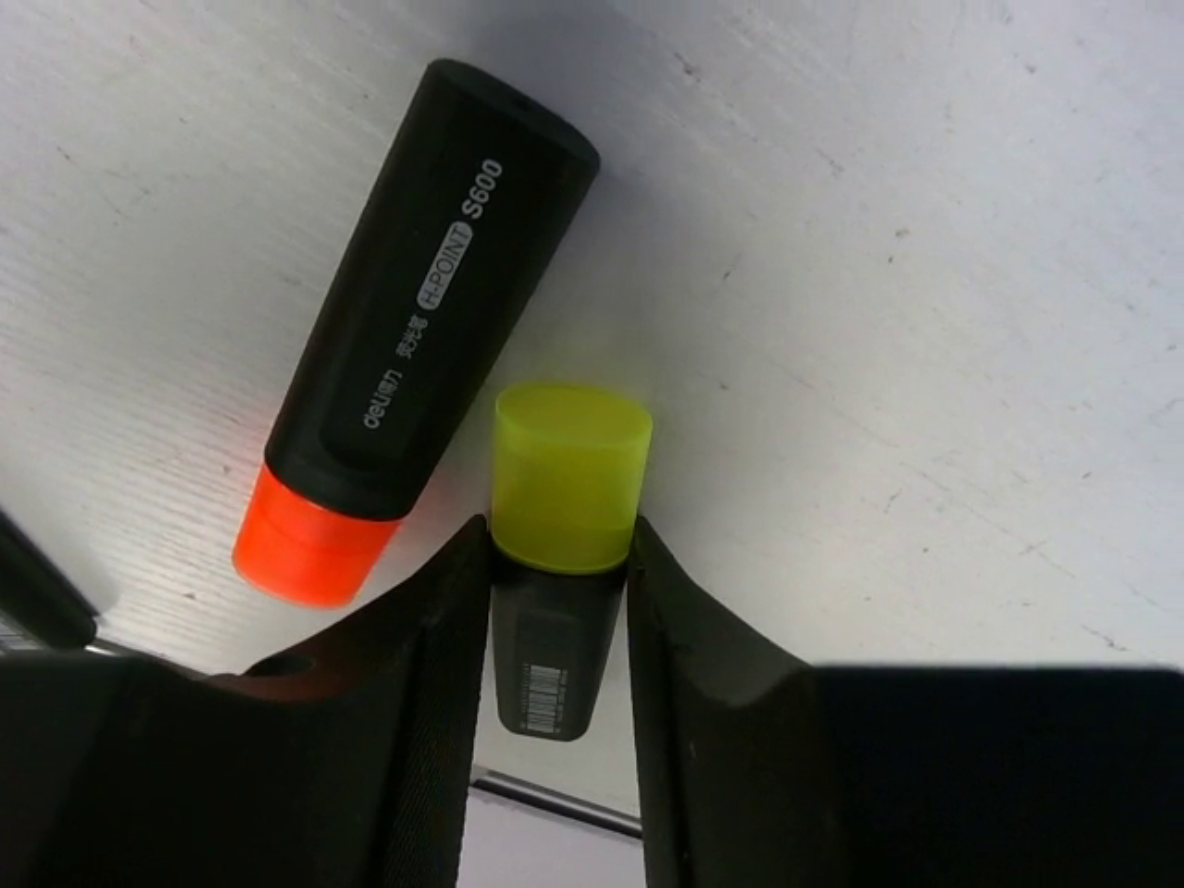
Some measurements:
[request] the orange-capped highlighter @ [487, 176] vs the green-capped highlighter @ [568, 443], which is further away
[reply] the green-capped highlighter
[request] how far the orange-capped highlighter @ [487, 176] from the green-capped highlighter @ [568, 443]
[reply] 4.2 centimetres
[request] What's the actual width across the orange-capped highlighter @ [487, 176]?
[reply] 2.5 centimetres
